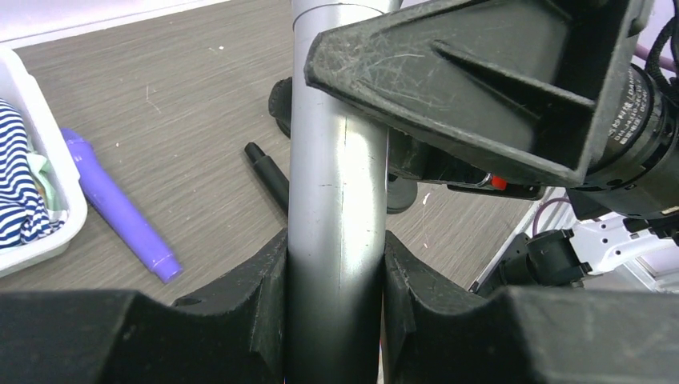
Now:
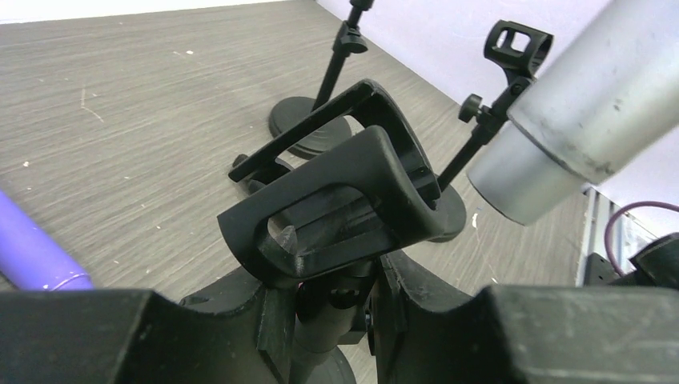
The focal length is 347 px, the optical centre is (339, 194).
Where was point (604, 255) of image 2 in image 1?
[530, 235]
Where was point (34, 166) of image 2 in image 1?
[121, 146]
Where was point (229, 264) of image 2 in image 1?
[236, 217]
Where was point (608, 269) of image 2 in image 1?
[526, 244]
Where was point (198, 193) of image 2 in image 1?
[221, 168]
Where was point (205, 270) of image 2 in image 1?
[221, 220]
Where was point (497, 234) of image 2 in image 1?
[442, 211]
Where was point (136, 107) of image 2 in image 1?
[181, 100]
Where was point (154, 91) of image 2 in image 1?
[194, 86]
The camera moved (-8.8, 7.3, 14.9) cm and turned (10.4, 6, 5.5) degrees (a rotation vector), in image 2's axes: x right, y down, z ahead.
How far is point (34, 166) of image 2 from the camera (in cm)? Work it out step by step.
Same point in image 1: (121, 146)
Lens distortion: small
With the camera's turn undone = (121, 146) rotated by (-10.4, -6, -5.5) degrees = (67, 232)
Parallax in y = 232 - 166 = 66 px
Pixels from centre = 232 - 194 = 38 px
Depth = (focal length · move down - pixels from centre · move ahead) / parallax = (347 · 7.3 - 38 · 14.9) / 66 = (2533.1 - 566.2) / 66 = 1966.9 / 66 = 29.8 cm
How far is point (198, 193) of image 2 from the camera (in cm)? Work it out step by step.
Same point in image 1: (221, 168)
Lens distortion: small
With the camera's turn undone = (221, 168) rotated by (-10.4, -6, -5.5) degrees = (179, 245)
Parallax in y = 245 - 193 = 52 px
Pixels from centre = 245 - 194 = 51 px
Depth = (focal length · move down - pixels from centre · move ahead) / parallax = (347 · 7.3 - 51 · 14.9) / 52 = (2533.1 - 759.9) / 52 = 1773.2 / 52 = 34.1 cm
